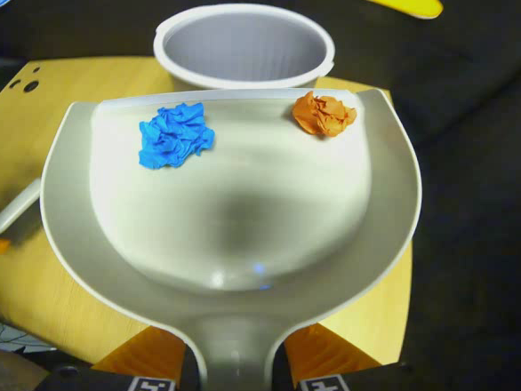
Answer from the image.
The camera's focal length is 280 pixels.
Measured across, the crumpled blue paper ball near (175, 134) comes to 46mm.
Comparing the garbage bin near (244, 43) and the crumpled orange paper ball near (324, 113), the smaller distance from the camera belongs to the crumpled orange paper ball.
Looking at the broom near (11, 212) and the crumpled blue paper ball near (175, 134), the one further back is the broom.
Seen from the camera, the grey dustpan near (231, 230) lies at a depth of 160mm.
